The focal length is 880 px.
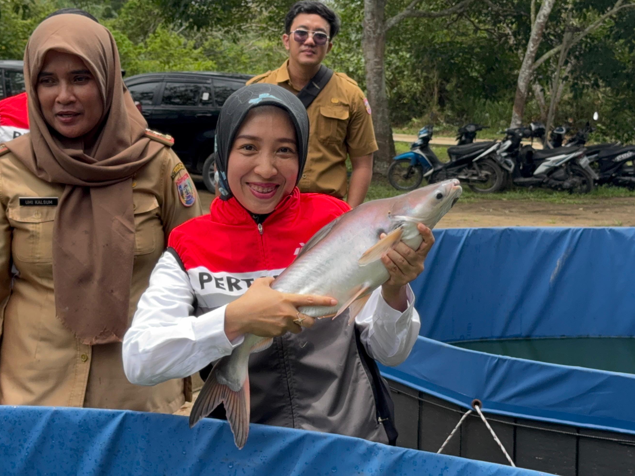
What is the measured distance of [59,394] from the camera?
2.23 metres

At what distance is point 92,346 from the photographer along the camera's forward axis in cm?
226

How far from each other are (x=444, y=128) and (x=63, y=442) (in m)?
23.3

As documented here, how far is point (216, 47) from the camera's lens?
23.7 m

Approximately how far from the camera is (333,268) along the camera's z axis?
61.9 inches

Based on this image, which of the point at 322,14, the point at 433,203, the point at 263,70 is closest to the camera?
the point at 433,203

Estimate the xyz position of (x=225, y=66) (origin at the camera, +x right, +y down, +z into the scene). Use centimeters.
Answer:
(-231, -429, 2206)

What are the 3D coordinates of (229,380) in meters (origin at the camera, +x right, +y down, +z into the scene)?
(-0.16, 0.26, 1.62)

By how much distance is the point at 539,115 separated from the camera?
23127 mm

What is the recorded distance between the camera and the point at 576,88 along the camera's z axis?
1581 centimetres

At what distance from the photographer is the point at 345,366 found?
5.87 feet

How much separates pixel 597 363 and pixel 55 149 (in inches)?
148

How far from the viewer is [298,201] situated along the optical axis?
1852mm

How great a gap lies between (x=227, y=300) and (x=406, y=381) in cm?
178

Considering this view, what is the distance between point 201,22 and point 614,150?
672 cm

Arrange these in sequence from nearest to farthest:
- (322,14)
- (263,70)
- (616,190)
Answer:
(322,14) < (616,190) < (263,70)

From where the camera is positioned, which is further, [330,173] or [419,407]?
[330,173]

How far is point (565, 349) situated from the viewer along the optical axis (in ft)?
17.5

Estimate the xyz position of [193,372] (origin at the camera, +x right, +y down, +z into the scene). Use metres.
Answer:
(-0.24, 0.26, 1.67)

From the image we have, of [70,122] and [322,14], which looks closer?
[70,122]

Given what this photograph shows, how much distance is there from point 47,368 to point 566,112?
2257cm

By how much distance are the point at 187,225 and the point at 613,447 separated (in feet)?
6.09

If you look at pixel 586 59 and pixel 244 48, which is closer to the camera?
pixel 586 59
